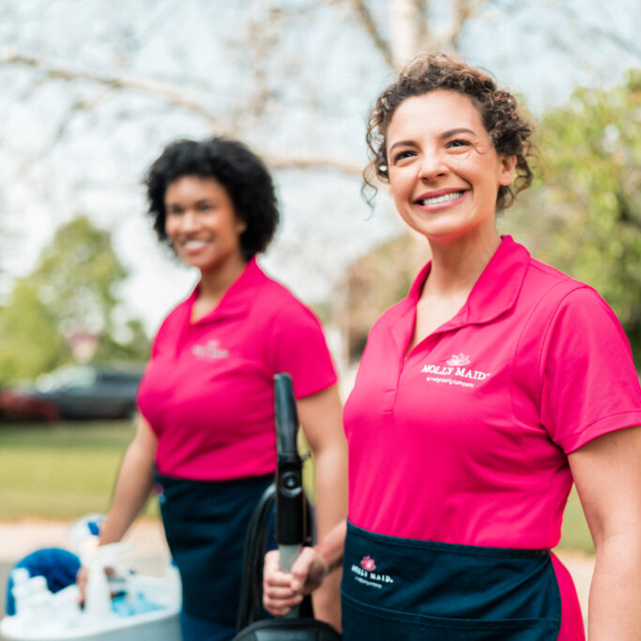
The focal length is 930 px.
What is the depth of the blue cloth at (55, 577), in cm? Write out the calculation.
Edges: (5, 598), (80, 559)
Physical span ≈ 25.5 cm
Span in the image = √((80 − 5)² + (598 − 559)²) = 85 px
Distance = focal length × physical span / span in the image = 930 × 25.5 / 85 = 279.0 cm
